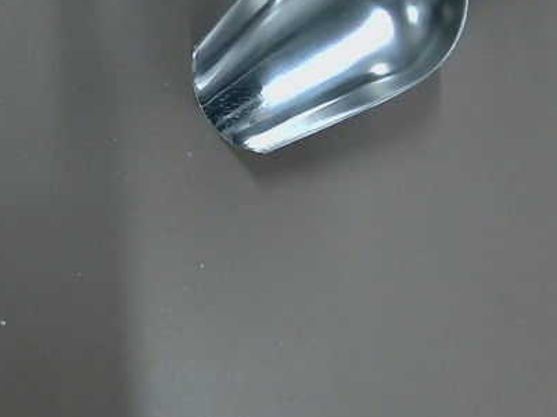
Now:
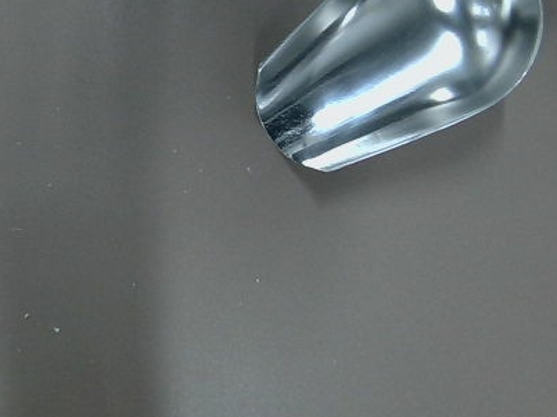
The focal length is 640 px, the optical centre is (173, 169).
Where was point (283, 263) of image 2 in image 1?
[227, 247]
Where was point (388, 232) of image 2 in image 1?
[330, 211]
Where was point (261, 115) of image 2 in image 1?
[199, 98]
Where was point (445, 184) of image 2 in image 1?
[385, 162]
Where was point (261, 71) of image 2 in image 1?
[196, 53]
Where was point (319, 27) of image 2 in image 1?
[253, 5]
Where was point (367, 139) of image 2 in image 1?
[306, 117]
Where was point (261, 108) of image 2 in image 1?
[199, 91]
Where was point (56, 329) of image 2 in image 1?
[2, 321]
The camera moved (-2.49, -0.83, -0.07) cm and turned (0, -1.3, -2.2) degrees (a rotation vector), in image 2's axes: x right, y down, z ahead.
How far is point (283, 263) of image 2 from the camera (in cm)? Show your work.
Match in image 1: (227, 247)
Lens distortion: small
Without the rotation = (227, 247) rotated by (0, 1.3, 2.2) degrees = (239, 249)
Shift in x = 239 - 283 = -44 px
Pixels from centre = 239 - 173 = 66 px
Depth = (focal length * move right - pixels from centre * move ahead) / shift = (640 * (-2.49) - 66 * (-0.07)) / (-44) = (-1593.6 - (-4.62)) / (-44) = -1588.98 / (-44) = 36.1 cm
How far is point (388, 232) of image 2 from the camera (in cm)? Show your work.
Match in image 1: (330, 211)
Lens distortion: small
Without the rotation = (330, 211) rotated by (0, 1.3, 2.2) degrees = (344, 218)
Shift in x = 344 - 388 = -44 px
Pixels from centre = 344 - 173 = 171 px
Depth = (focal length * move right - pixels from centre * move ahead) / shift = (640 * (-2.49) - 171 * (-0.07)) / (-44) = (-1593.6 - (-11.97)) / (-44) = -1581.63 / (-44) = 35.9 cm
